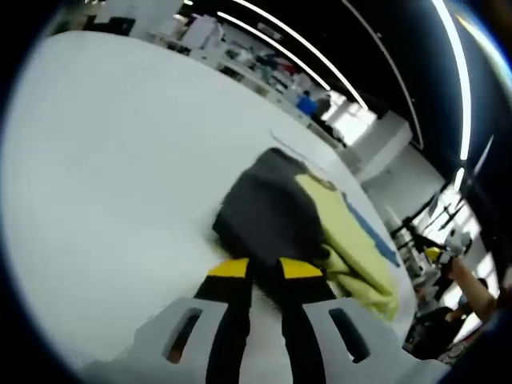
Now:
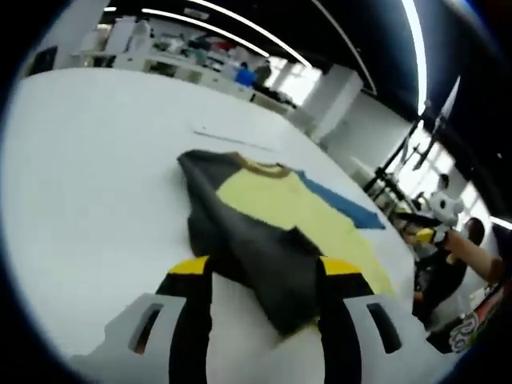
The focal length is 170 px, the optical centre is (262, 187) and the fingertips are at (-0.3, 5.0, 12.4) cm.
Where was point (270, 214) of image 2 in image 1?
[320, 214]
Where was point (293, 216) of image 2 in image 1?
[332, 223]
